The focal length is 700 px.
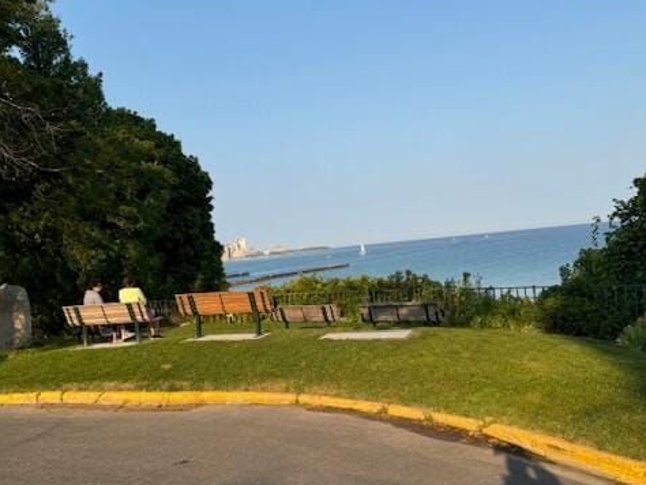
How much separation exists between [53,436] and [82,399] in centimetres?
184

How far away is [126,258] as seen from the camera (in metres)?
24.2

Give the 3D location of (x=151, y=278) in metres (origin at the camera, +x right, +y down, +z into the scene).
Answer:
(-6.36, 1.35, 25.95)

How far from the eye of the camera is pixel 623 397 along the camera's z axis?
6725mm

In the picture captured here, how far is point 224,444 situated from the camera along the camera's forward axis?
6544mm

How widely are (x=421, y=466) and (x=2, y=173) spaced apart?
13.4 metres

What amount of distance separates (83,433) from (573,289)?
11.3 metres

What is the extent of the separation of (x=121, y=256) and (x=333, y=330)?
47.2 feet

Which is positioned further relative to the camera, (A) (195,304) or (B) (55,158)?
(B) (55,158)

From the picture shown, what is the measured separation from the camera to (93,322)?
13408 mm

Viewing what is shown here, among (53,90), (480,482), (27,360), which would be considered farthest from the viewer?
(53,90)

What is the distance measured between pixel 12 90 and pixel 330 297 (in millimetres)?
8960

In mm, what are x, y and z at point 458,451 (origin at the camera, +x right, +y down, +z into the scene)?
(1166, 1802, 6020)

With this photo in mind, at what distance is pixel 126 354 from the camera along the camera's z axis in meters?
10.9

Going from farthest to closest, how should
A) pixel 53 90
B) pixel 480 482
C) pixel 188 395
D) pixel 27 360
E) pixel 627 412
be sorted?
pixel 53 90
pixel 27 360
pixel 188 395
pixel 627 412
pixel 480 482

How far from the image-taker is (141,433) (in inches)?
282

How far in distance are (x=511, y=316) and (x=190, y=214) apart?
887 inches

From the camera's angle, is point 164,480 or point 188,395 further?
point 188,395

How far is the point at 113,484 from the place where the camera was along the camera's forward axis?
554 cm

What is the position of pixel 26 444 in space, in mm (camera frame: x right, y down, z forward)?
(-3041, 2075, 7050)

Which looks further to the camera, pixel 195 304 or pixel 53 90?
pixel 53 90

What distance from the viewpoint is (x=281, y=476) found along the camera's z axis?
18.2ft

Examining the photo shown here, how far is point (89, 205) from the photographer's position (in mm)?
17486
